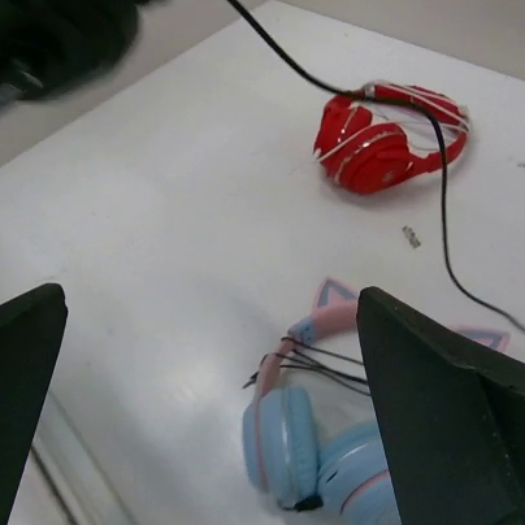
How deep is the red headphones relative to the fingertips, in the gripper's pointing direction in mm? A rough figure will do. Answer in a sentence. Answer: Along the tool axis, the red headphones sits beyond the tool tip by 343 millimeters.
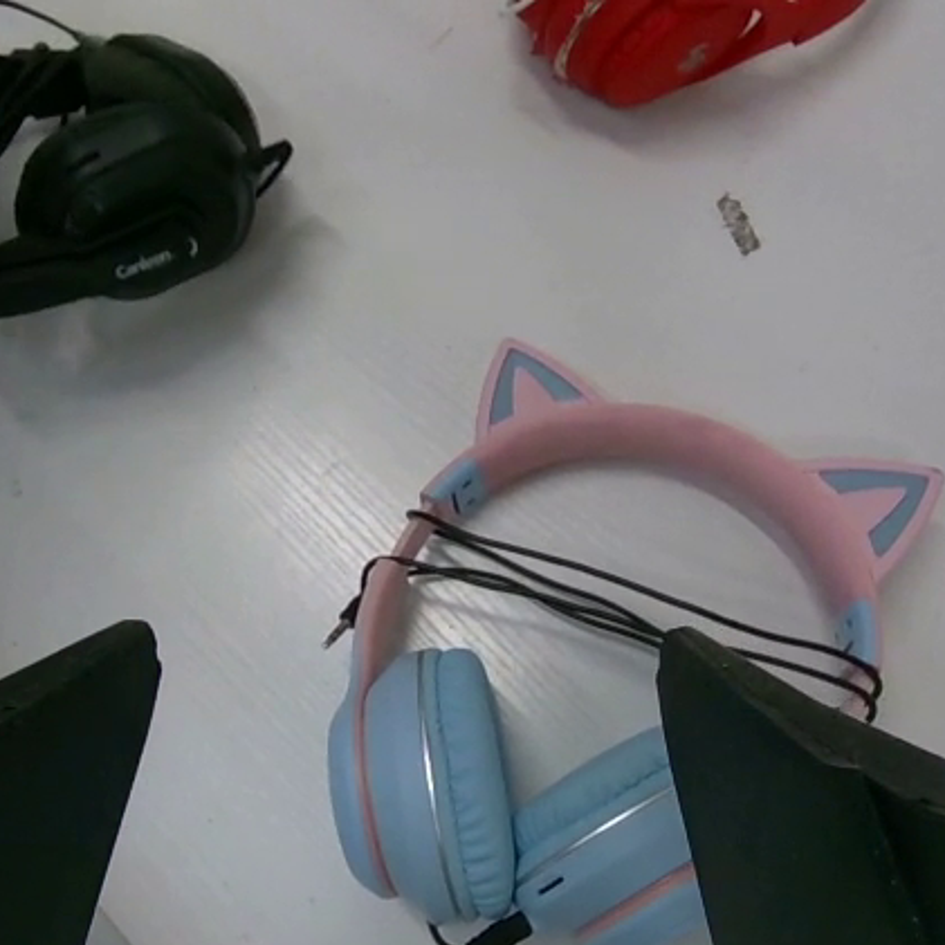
How deep is the red headphones at pixel (625, 50) relative to the fingertips, in the gripper's pointing direction in mm? A rough figure will do. Answer in a sentence. Answer: Along the tool axis, the red headphones at pixel (625, 50) sits beyond the tool tip by 298 millimeters.
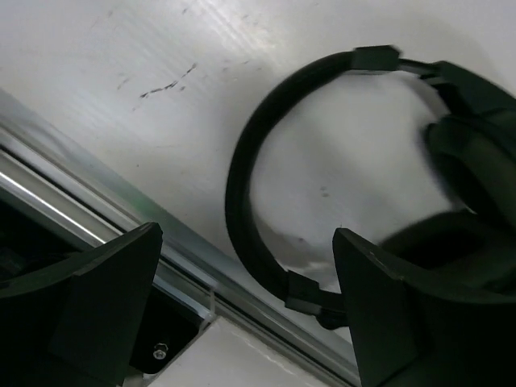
How deep is the headphones relative to the fingertips, in the gripper's pointing direction in mm? A rough figure will do. Answer in a sentence. Answer: Along the tool axis, the headphones sits beyond the tool tip by 39 millimeters.
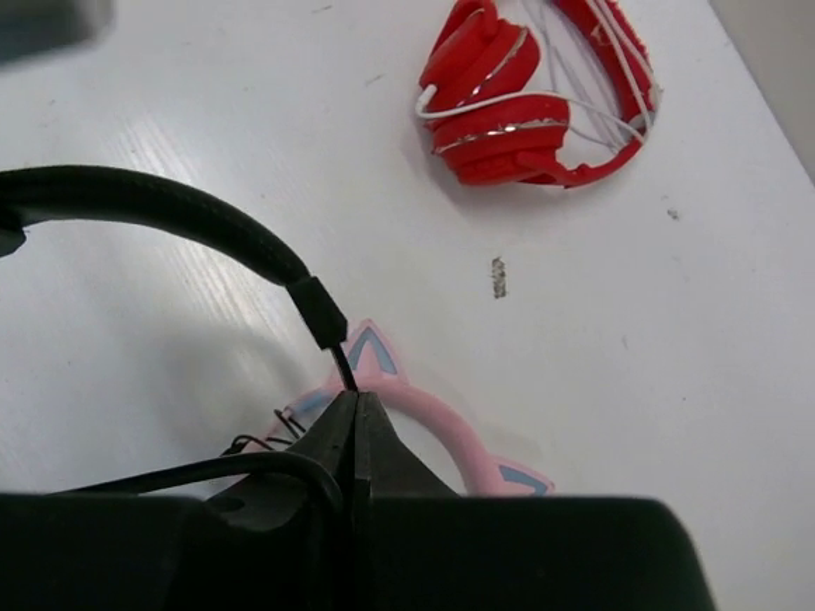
How deep is the red headphones at pixel (498, 132) relative to the fingertips, in the gripper's pointing direction in mm? A rough figure will do. Answer in a sentence. Answer: Along the tool axis, the red headphones at pixel (498, 132) sits beyond the tool tip by 238 millimeters.
